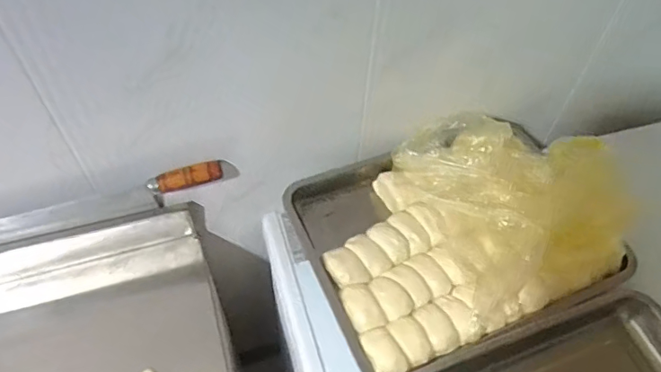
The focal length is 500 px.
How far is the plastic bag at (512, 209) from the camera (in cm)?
71.1
